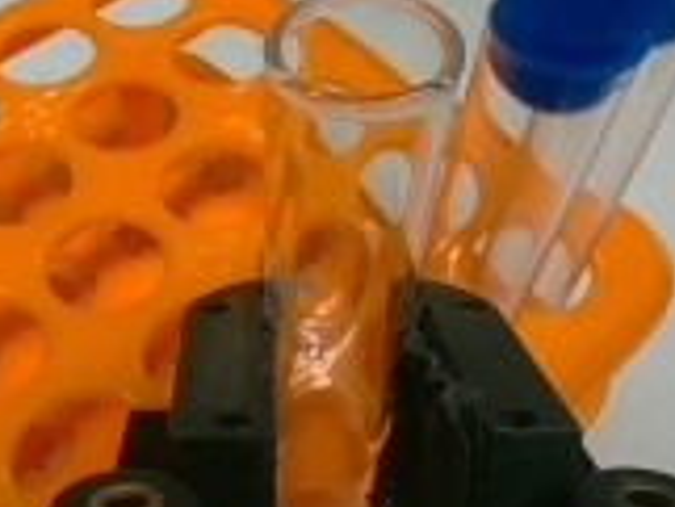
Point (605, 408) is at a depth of 18.1cm.
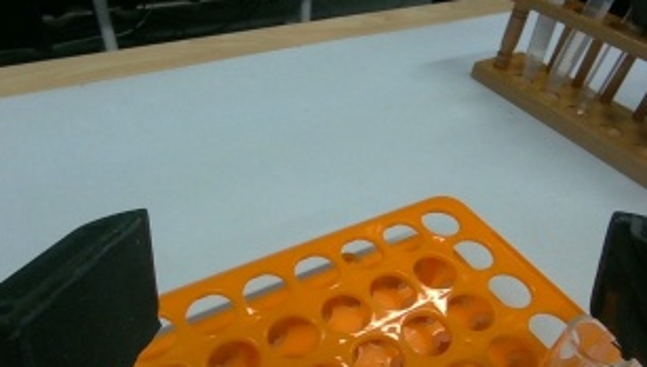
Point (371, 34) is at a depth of 50.6cm.
